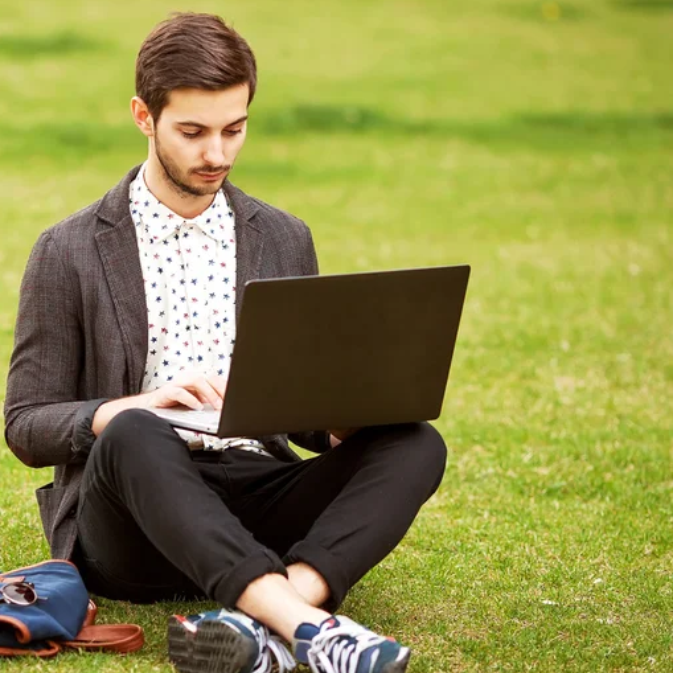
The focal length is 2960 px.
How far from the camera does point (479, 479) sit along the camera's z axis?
42.3 ft

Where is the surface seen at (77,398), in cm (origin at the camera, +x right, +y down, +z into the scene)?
(-77, 19, 885)

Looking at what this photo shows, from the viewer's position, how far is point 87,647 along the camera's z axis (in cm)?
804

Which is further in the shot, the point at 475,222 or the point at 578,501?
the point at 475,222

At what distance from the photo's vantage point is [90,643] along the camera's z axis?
8.07m

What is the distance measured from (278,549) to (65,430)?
1021mm

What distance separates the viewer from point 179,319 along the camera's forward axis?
8824 mm

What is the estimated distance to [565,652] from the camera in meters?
8.51

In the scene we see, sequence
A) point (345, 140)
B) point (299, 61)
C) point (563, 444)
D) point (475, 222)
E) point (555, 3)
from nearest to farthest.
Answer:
point (563, 444), point (475, 222), point (345, 140), point (299, 61), point (555, 3)

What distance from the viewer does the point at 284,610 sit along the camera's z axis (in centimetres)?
738

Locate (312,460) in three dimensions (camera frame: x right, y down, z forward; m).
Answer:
(-0.07, 0.37, 8.82)

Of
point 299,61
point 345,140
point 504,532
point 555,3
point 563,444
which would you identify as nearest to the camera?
point 504,532

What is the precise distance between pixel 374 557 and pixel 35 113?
27192 millimetres

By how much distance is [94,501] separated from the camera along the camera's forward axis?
824 centimetres

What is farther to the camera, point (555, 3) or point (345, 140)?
point (555, 3)

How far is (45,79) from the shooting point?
125 ft

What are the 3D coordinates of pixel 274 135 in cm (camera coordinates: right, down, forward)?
(-72, -233, 3436)

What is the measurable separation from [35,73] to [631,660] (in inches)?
1216

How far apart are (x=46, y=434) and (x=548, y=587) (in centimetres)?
223

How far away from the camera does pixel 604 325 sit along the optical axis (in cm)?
1941

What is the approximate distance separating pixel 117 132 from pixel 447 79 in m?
8.80

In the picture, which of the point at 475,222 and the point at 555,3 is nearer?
the point at 475,222

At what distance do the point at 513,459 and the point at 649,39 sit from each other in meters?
35.8
